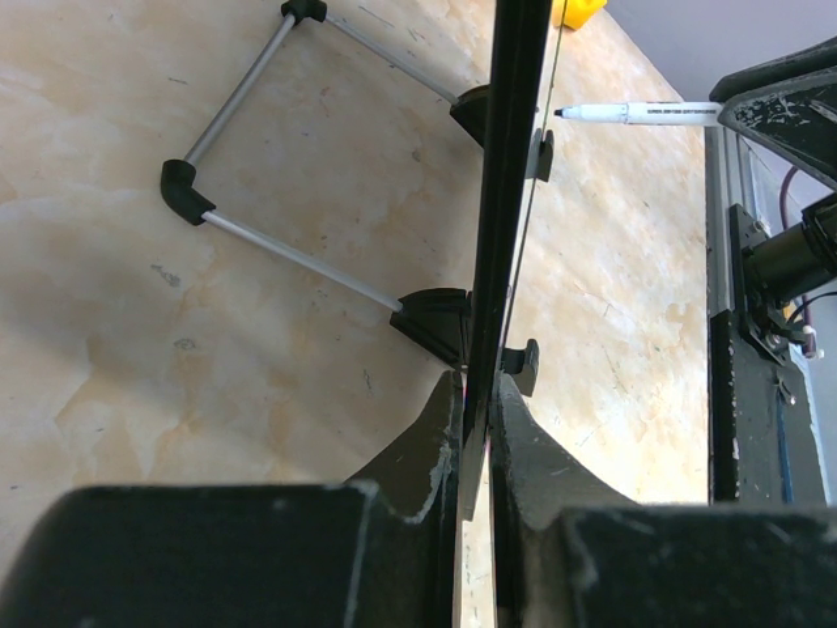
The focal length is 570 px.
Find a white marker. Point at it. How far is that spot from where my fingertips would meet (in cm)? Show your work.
Where the fingertips would meet: pixel (477, 387), depth ≈ 14.9 cm
White marker: pixel (670, 114), depth ≈ 25.3 cm
Forward = object depth - fingertip depth = 25.3 - 14.9 = 10.4 cm
Right of the fingertips ≈ 8.6 cm
Down from the fingertips ≈ -10.9 cm
Straight-line distance = √(forward² + right² + down²) = √(10.4² + 8.6² + (-10.9)²) = 17.3 cm
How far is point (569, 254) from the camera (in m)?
0.37
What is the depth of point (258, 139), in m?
0.25
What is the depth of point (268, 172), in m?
0.24
